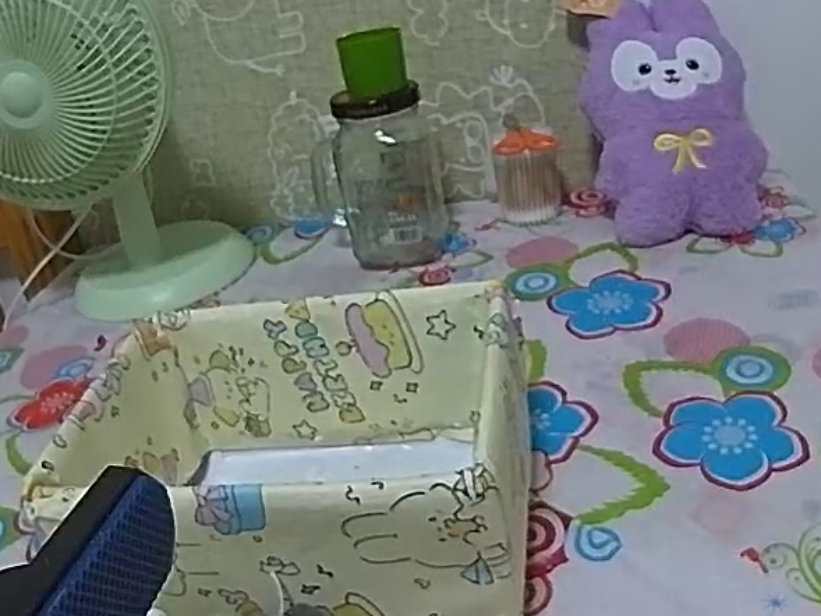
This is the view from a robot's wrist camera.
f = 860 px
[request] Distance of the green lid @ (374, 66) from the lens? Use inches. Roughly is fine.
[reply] 25 in
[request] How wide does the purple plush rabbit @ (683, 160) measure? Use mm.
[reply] 123 mm
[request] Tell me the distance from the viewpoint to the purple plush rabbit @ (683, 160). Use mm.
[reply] 653 mm
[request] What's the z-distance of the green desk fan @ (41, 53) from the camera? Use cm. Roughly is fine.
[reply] 53 cm
